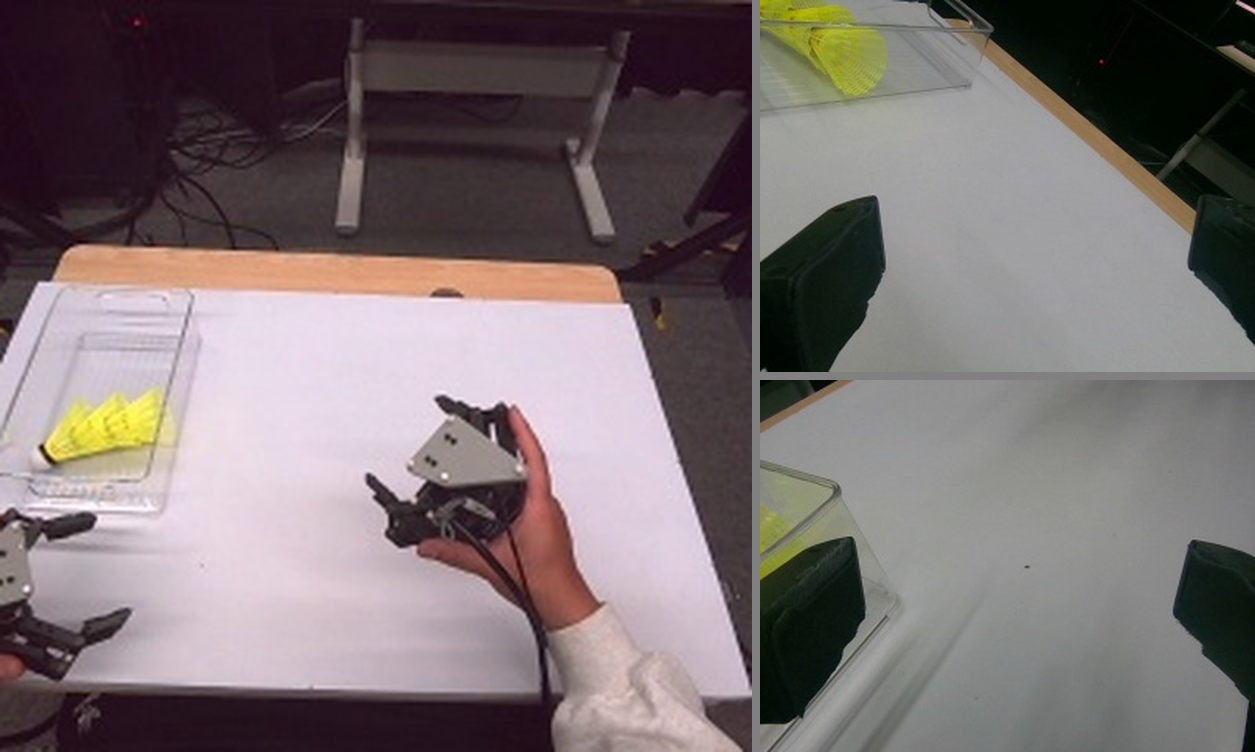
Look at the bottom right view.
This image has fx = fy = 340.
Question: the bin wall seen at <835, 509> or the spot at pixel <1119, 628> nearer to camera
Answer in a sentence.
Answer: Of the bin wall seen at <835, 509> and the spot at pixel <1119, 628>, the one in front from the camera's view is the bin wall seen at <835, 509>.

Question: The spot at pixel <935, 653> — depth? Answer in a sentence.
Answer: The distance from the camera to the spot at pixel <935, 653> is 0.167 m.

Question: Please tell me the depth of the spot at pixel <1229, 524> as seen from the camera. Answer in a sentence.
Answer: The spot at pixel <1229, 524> has a depth from the camera of 0.198 m.

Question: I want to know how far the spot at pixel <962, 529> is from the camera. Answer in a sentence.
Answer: In camera coordinates, the spot at pixel <962, 529> has a depth of 0.226 m.

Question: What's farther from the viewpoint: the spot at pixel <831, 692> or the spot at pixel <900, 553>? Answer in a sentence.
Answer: Ranking the spot at pixel <831, 692> and the spot at pixel <900, 553> by depth, the farther comes out as the spot at pixel <900, 553>.

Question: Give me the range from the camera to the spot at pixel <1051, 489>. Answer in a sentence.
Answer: The range from the camera to the spot at pixel <1051, 489> is 0.242 m.

